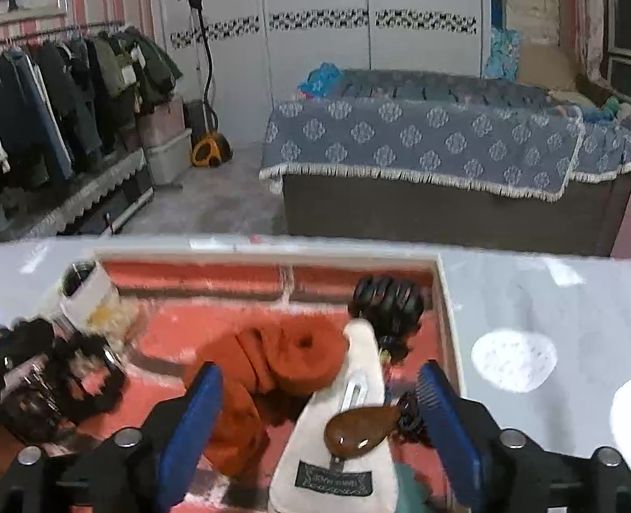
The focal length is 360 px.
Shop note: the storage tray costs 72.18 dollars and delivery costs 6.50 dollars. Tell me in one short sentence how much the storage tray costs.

The storage tray costs 72.18 dollars.

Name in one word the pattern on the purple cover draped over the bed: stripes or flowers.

Flowers, but the cover is blue-grey, not purple.

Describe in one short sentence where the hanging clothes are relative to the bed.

The clothes hang on a rack to the left of the bed.

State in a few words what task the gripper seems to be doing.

Handling hair accessories in a tray

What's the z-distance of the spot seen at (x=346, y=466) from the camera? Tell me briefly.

Maybe 132 millimetres.

